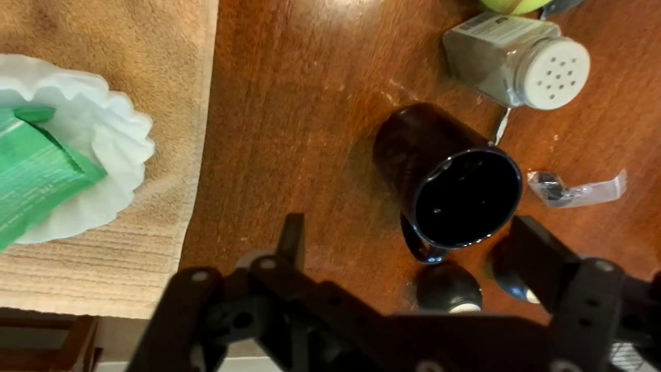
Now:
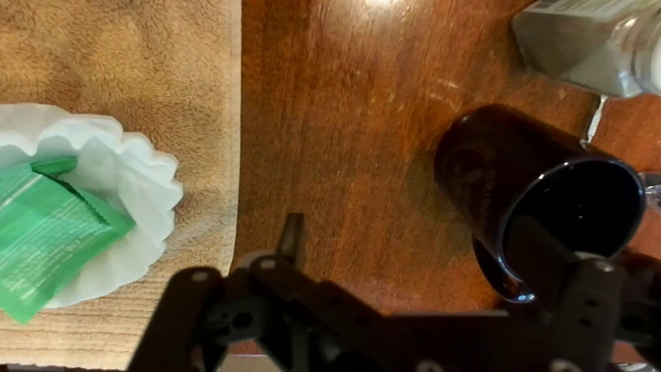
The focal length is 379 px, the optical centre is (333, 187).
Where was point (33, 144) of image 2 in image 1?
[30, 91]
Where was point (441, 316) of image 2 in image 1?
on the gripper
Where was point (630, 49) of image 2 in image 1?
[513, 71]
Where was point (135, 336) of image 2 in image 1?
[94, 282]
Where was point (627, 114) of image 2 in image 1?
[528, 122]
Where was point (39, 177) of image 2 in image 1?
[21, 123]
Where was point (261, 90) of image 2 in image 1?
[230, 68]
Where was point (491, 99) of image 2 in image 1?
[423, 98]
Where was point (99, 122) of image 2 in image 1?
[88, 79]
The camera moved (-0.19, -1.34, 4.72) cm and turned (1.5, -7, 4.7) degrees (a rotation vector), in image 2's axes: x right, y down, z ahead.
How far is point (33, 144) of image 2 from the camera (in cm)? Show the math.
In image 1: (30, 91)
Lens distortion: small
Corrected for the turn = (30, 91) rotated by (-1.5, 7, -4.7) degrees = (95, 130)
Parallax in x = 95 - 33 = 62 px
Pixels from centre = 95 - 333 = -238 px
Depth = (focal length × move right - pixels from centre × move ahead) / parallax = (379 × (-0.19) - (-238) × 4.72) / 62 = (-72.01 - (-1123.36)) / 62 = 1051.35 / 62 = 17.0 cm
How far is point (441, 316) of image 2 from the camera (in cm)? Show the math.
In image 1: it moves with the camera, so can't triangulate
Depth by eye ≈ 9.6 cm
